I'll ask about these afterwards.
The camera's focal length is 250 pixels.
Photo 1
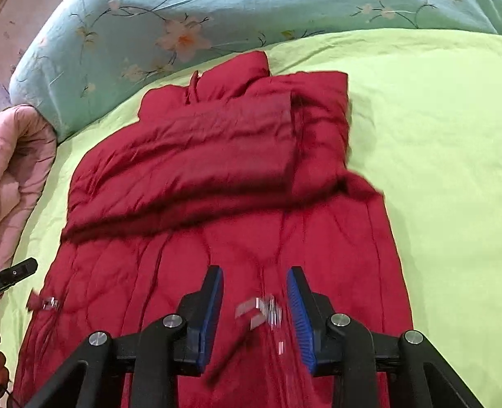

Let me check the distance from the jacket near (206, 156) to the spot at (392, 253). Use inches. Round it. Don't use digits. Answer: seven inches
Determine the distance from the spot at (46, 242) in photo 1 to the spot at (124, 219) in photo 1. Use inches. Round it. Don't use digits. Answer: fourteen inches
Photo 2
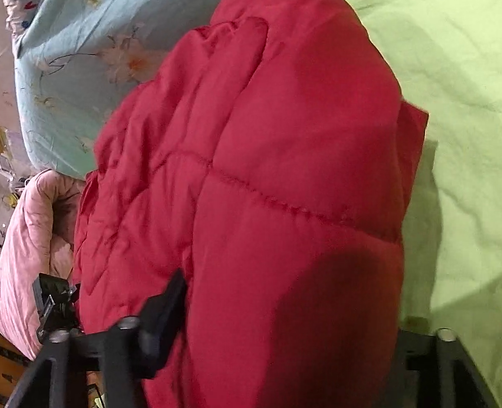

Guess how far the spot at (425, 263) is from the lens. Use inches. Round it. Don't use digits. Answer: four inches
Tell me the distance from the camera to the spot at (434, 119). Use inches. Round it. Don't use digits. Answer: four inches
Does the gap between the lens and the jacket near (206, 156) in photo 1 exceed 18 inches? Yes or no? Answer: no
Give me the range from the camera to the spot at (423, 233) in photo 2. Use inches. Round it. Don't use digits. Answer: four inches
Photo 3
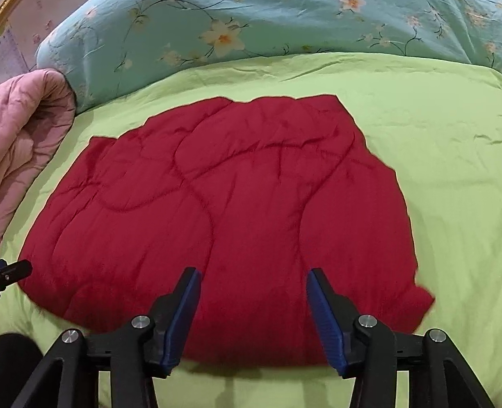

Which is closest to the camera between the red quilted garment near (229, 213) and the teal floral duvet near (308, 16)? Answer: the red quilted garment
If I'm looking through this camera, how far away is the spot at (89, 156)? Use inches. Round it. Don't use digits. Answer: fourteen inches
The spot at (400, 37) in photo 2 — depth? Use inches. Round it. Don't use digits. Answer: five inches
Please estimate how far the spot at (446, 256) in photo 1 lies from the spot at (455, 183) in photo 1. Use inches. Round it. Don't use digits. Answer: three inches
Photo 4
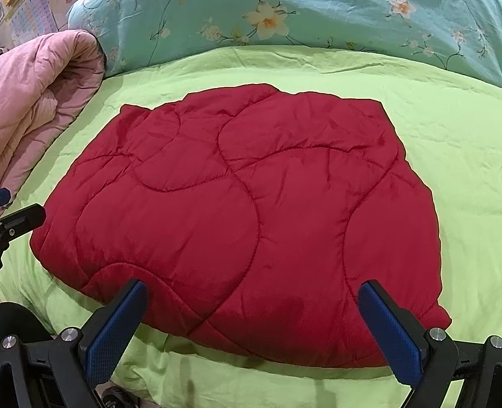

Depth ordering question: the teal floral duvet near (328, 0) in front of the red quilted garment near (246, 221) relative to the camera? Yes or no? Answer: no
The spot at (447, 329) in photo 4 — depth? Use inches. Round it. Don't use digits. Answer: six inches
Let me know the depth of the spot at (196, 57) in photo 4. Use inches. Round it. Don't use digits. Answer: twenty-three inches
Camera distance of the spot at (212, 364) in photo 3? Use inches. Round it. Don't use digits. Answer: seven inches
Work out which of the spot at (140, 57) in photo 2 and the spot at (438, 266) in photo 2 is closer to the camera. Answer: the spot at (438, 266) in photo 2
